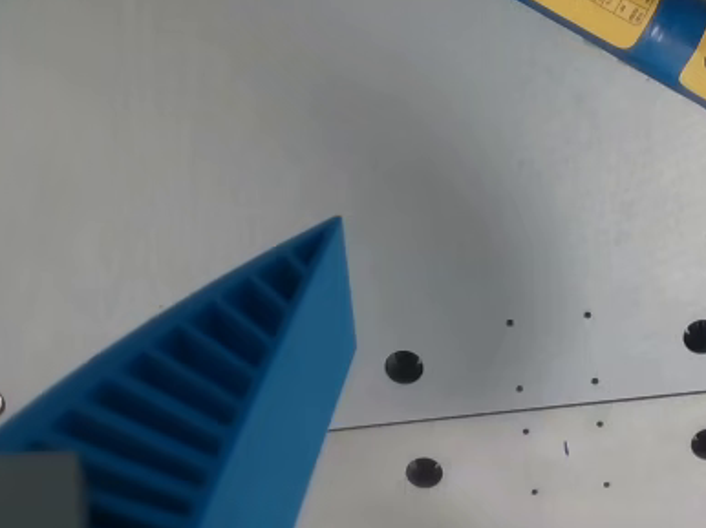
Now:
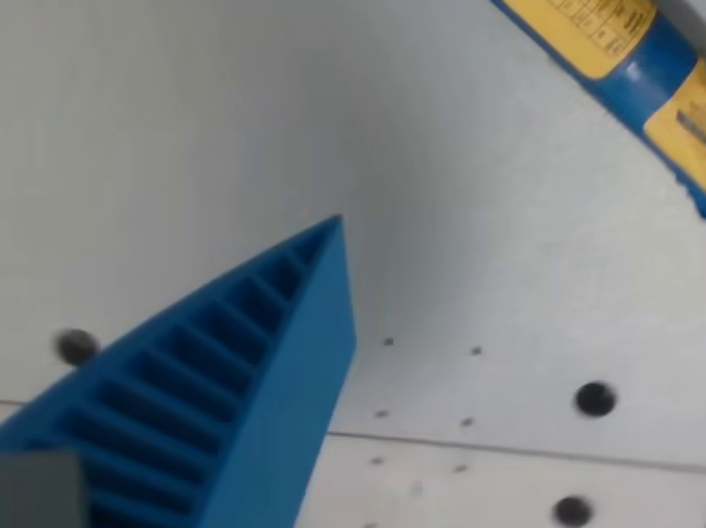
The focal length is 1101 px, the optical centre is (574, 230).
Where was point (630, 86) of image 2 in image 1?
[657, 47]
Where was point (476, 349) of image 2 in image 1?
[586, 314]
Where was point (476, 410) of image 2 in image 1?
[599, 368]
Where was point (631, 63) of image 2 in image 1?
[654, 27]
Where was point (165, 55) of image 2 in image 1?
[272, 117]
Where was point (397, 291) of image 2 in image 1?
[507, 276]
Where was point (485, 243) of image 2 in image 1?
[571, 217]
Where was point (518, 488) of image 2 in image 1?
[653, 432]
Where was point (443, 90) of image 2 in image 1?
[504, 91]
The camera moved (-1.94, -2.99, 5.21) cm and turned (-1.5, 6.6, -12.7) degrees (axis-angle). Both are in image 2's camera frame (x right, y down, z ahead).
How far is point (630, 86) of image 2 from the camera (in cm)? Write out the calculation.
In image 1: (657, 47)
Lens distortion: small
Corrected for the turn = (657, 47) rotated by (1.5, -6.6, 12.7) degrees = (573, 27)
Shift in y = 27 − 86 = -59 px
Pixels from centre = 27 − 230 = -203 px
Depth = (focal length × move down − pixels from centre × move ahead) ÷ shift = (1101 × (-2.99) − (-203) × 5.21) ÷ (-59) = (-3291.99 − (-1057.63)) ÷ (-59) = -2234.36 ÷ (-59) = 37.9 cm
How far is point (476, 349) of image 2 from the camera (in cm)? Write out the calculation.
In image 1: (586, 314)
Lens distortion: small
Corrected for the turn = (586, 314) rotated by (1.5, -6.6, 12.7) degrees = (444, 272)
Shift in y = 272 − 349 = -77 px
Pixels from centre = 272 − 230 = 42 px
Depth = (focal length × move down − pixels from centre × move ahead) ÷ shift = (1101 × (-2.99) − 42 × 5.21) ÷ (-77) = (-3291.99 − 218.82) ÷ (-77) = -3510.81 ÷ (-77) = 45.6 cm
